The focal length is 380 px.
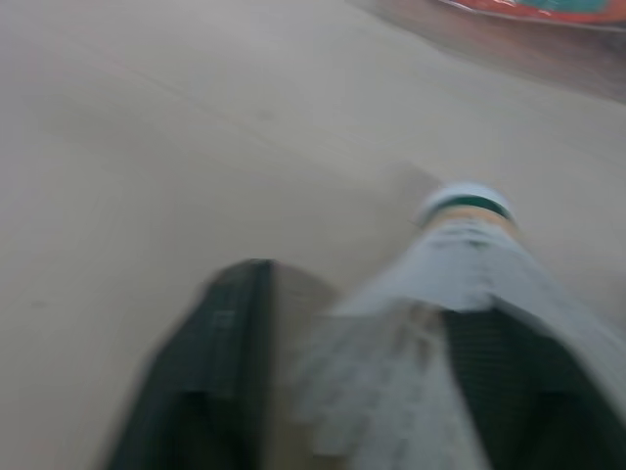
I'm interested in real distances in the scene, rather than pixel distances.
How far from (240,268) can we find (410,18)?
163 millimetres

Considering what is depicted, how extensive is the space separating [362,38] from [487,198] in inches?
3.80

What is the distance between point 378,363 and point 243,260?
0.044m

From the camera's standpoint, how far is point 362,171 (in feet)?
0.410

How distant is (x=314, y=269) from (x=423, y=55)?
0.127 metres

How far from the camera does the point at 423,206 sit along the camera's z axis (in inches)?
4.73

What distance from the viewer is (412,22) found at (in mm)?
188

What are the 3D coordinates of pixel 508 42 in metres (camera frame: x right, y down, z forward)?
(0.095, -0.094, 0.185)

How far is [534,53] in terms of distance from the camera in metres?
0.186

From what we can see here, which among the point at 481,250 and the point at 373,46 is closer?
the point at 481,250

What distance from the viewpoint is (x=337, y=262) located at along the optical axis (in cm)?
10.3

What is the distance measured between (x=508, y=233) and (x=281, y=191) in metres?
0.067

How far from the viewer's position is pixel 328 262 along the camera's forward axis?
0.102 m

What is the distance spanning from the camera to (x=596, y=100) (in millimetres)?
178

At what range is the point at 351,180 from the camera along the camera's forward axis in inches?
4.80

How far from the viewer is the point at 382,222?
114 millimetres

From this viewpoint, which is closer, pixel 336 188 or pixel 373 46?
pixel 336 188

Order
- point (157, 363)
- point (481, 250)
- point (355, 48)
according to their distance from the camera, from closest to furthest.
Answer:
point (157, 363) < point (481, 250) < point (355, 48)

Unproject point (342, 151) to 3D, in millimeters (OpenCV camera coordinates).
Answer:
(10, -28, 129)

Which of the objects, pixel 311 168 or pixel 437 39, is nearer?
pixel 311 168

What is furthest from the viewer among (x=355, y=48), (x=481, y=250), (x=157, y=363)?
(x=355, y=48)

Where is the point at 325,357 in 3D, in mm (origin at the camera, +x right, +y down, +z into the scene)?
(3, 32, 100)

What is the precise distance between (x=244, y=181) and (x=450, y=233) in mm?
61
